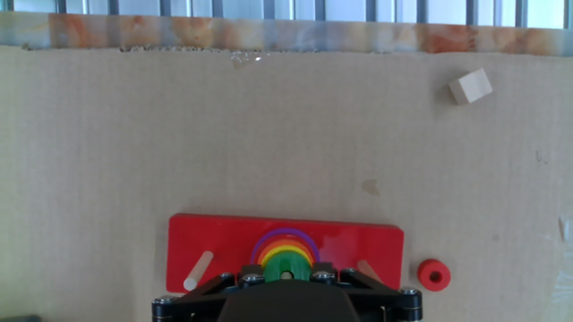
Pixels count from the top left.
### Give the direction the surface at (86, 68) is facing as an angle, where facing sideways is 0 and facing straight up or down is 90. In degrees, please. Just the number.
90

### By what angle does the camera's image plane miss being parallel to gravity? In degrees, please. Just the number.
88

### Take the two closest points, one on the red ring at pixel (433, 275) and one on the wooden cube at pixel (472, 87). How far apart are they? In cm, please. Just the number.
12

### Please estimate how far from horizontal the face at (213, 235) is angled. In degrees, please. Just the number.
20

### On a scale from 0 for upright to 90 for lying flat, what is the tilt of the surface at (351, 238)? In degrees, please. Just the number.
67

